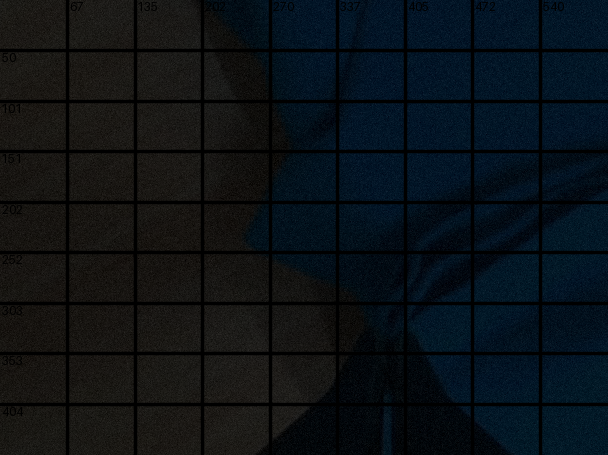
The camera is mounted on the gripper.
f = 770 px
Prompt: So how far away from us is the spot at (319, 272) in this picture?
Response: 16.4 cm

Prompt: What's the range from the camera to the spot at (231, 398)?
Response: 17.7 cm

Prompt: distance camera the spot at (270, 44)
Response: 14.6 cm

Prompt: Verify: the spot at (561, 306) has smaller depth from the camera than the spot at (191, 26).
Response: no

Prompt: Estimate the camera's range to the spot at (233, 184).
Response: 16.2 cm

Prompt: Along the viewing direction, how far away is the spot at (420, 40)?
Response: 15.7 cm

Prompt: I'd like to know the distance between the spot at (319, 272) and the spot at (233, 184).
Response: 2.6 cm

